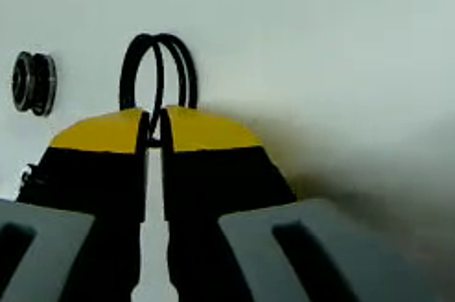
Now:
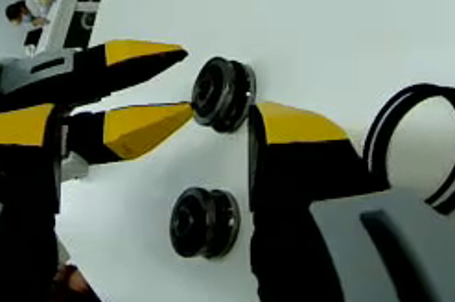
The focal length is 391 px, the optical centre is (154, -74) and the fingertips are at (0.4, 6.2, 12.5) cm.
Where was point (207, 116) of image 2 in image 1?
[21, 102]
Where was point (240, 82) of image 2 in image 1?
[40, 69]
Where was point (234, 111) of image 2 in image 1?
[40, 95]
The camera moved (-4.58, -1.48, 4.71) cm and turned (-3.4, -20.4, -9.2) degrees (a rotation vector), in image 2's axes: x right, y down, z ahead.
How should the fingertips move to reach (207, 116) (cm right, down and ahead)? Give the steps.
Match in image 1: (21, 102)
Lens distortion: too large to triangulate
Estimated depth ≈ 19.4 cm
Right of the camera ≈ 2.9 cm
Down from the camera ≈ 10.4 cm
Offset = (right, down, depth) − fingertips = (2.9, 10.4, 19.4) − (0.4, 6.2, 12.5) = (2.5, 4.2, 6.9) cm
Between the fingers? no
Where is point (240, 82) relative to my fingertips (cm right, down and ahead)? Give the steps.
Match in image 1: (40, 69)
Lens distortion: too large to triangulate
Estimated depth ≈ 19.4 cm
Right of the camera ≈ 4.6 cm
Down from the camera ≈ 8.4 cm
Offset = (right, down, depth) − fingertips = (4.6, 8.4, 19.4) − (0.4, 6.2, 12.5) = (4.2, 2.2, 6.9) cm
Between the fingers? no
